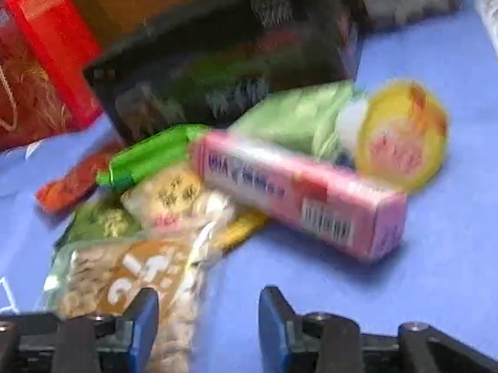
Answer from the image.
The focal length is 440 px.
- If the camera turned toward the yellow jelly cup and badly overshot, from which edge of the view would the yellow jelly cup leave, right or left?
- Left
- With x increasing rightward, is the step dx from the yellow jelly cup to the image centre positive?
- No
